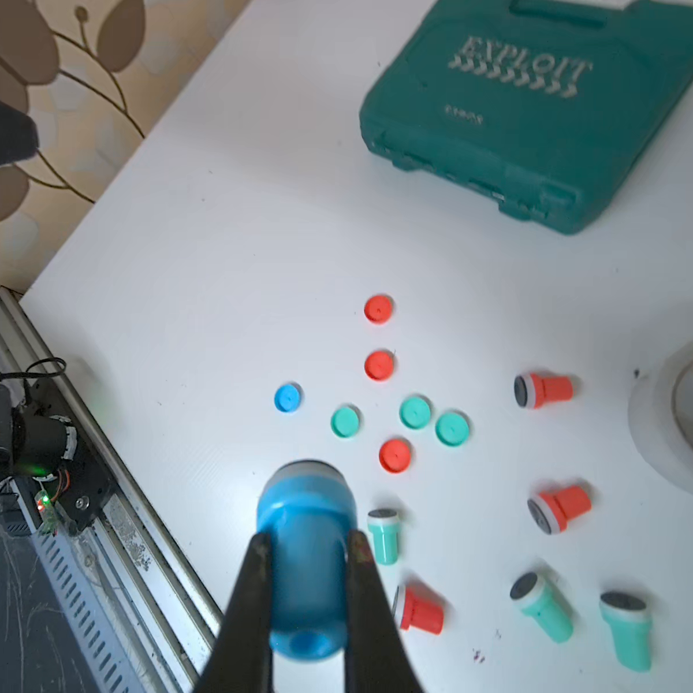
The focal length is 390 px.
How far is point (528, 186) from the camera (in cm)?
31.9
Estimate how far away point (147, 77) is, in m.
0.654
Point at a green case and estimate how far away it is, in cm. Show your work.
Position in the image: (523, 99)
Edge pixels: (418, 27), (655, 130)
Size in pixels = sqrt((655 - 418)^2 + (130 - 27)^2) = 258 px
True size ≈ 23.5 cm
Depth = focal length * true size / size in pixels = 390 * 23.5 / 258 = 35.5 cm
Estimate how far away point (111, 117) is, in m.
0.648
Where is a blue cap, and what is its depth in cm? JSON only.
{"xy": [288, 395], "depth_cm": 38.7}
